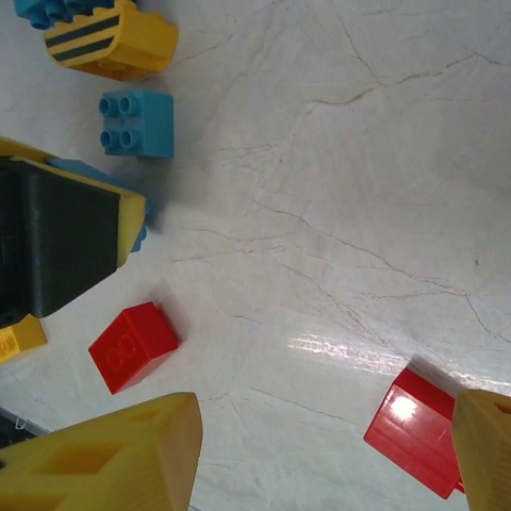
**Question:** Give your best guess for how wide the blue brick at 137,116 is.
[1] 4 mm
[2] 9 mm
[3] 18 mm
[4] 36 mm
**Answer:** [4] 36 mm

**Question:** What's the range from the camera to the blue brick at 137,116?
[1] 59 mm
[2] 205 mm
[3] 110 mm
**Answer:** [2] 205 mm

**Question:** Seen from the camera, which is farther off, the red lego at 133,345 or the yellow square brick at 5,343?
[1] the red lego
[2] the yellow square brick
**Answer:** [2] the yellow square brick

